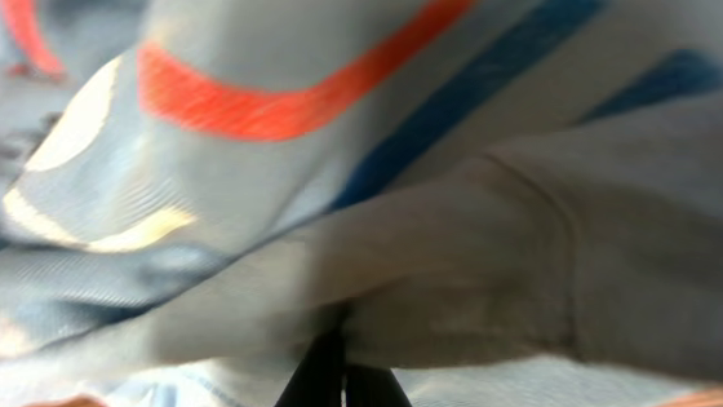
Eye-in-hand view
> Work out how far the surface at <544, 105> is from the camera's viewpoint. No need to be exact.
About 8 centimeters
> Q: distance between the surface at <644, 150> and the surface at <546, 107>? No need to be exact.
About 2 centimeters
> Please report the distance between the lens and the surface at <466, 248>. No need to be exact.
About 9 centimeters
> What's the as-the-crow-flies distance from the surface at <536, 87> to the surface at <466, 248>? No need to be exact.
About 3 centimeters
> How far into the scene is the surface at <644, 150>, counting from the camera? No need to be exact.
About 8 centimeters
> What's the depth of the surface at <536, 87> in this frame? No need to be exact.
About 8 centimeters
